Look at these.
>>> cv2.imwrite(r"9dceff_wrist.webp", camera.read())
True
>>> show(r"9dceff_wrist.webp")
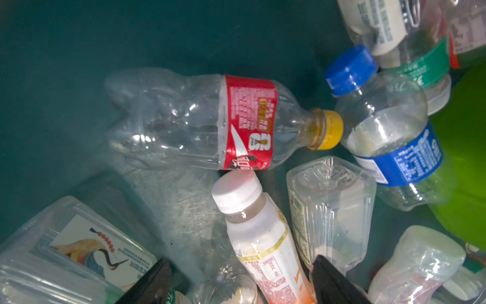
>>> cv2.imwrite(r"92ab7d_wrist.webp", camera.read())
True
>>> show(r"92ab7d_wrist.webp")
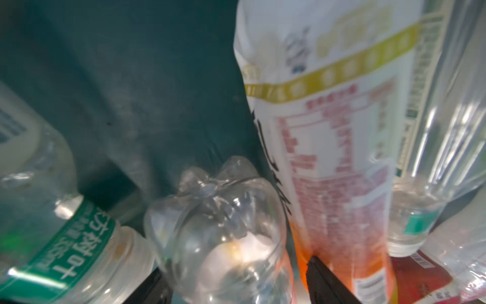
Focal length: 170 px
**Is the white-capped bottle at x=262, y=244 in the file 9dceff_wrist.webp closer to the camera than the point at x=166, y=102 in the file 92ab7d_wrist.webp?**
no

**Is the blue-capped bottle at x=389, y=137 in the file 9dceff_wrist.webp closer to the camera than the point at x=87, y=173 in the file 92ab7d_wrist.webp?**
no

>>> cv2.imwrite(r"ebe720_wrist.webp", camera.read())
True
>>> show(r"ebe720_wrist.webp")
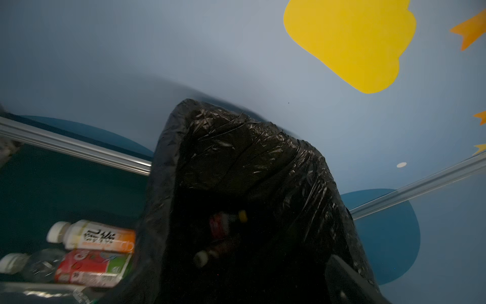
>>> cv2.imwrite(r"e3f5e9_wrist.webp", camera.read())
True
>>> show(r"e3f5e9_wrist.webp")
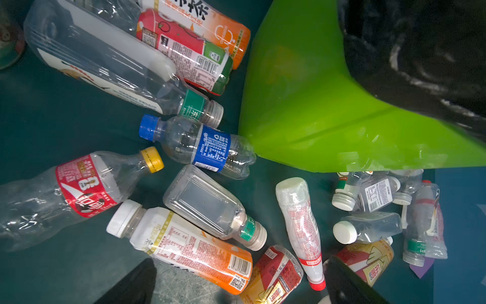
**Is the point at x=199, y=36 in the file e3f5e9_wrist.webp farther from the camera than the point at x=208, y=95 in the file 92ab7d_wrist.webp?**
yes

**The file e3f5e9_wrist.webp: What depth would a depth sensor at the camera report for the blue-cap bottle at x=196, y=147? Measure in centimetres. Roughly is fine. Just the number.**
22

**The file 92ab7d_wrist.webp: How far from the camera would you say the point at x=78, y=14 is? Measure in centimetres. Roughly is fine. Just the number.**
7

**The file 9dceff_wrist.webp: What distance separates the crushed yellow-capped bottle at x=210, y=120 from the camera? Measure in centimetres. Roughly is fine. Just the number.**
10

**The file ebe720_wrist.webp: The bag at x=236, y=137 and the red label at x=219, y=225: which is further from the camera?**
red label

